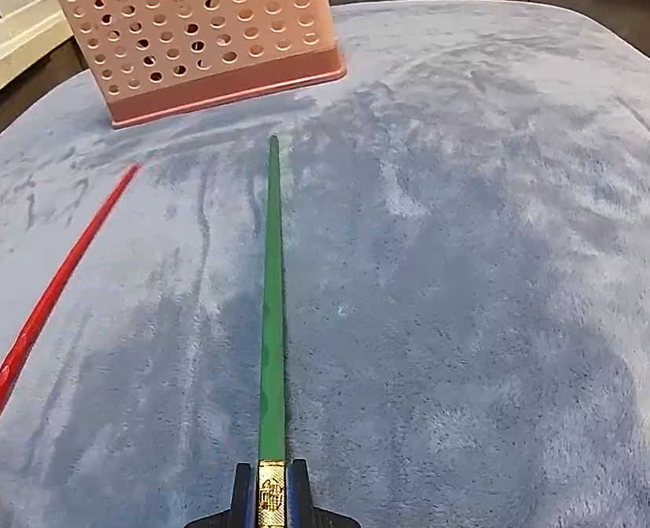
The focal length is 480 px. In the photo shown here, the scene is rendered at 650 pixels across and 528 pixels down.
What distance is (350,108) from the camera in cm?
28.5

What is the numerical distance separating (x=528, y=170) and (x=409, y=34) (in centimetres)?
24.5

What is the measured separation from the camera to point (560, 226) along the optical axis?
181 millimetres

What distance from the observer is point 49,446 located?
14.1 centimetres

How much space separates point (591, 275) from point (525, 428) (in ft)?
0.23

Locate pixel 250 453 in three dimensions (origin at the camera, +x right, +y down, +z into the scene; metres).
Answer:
(-0.021, 0.054, 0.131)

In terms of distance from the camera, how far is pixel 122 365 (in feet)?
0.54

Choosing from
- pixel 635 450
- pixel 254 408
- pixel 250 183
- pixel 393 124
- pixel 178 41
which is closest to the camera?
pixel 635 450

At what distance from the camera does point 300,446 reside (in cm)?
13.0

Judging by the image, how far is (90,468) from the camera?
0.13 m

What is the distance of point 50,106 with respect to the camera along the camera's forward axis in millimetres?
474

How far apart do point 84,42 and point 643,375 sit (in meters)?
0.38

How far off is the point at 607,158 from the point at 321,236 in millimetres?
155

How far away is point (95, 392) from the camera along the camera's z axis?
0.514 feet

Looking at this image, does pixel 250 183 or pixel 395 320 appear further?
pixel 250 183

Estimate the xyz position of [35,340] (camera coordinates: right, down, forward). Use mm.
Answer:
(-128, 29, 186)

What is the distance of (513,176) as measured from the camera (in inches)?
8.24

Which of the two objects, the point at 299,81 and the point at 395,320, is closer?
the point at 395,320

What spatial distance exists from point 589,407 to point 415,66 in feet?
0.90

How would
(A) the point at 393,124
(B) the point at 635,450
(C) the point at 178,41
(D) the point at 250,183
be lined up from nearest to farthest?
(B) the point at 635,450, (D) the point at 250,183, (A) the point at 393,124, (C) the point at 178,41

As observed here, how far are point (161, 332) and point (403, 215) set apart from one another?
10.7 cm

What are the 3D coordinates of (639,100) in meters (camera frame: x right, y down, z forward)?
(0.216, -0.123, 0.270)

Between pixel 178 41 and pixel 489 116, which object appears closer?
pixel 489 116
